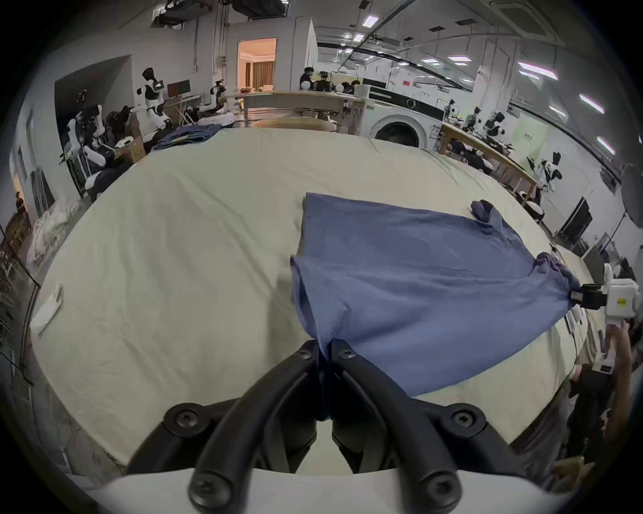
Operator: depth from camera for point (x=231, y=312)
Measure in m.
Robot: 0.201 meters
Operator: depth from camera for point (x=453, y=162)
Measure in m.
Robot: 0.764 meters
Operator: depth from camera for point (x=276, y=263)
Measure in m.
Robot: 0.252 meters
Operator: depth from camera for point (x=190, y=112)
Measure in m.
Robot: 2.475 meters
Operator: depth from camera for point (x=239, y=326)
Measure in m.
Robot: 0.193 meters
